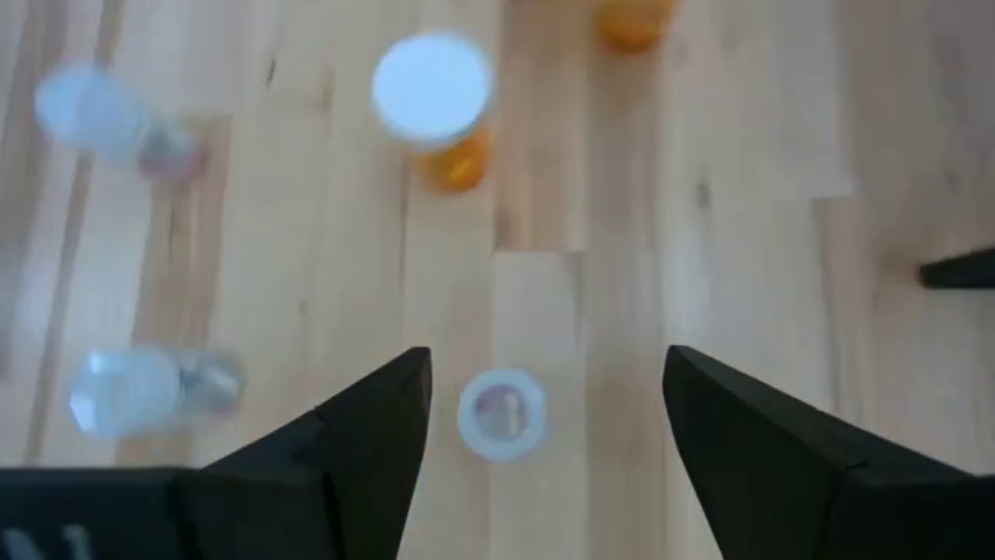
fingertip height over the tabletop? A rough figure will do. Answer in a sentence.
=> The tips are 13 cm up.
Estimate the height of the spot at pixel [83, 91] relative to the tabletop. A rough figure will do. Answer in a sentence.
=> Its height is 6 cm.
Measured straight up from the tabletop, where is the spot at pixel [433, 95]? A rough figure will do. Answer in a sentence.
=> Its height is 7 cm.
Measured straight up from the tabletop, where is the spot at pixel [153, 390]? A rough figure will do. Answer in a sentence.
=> Its height is 5 cm.
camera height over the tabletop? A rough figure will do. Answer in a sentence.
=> The camera is at 24 cm.
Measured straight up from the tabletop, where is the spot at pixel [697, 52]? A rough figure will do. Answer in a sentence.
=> Its height is 0 cm.
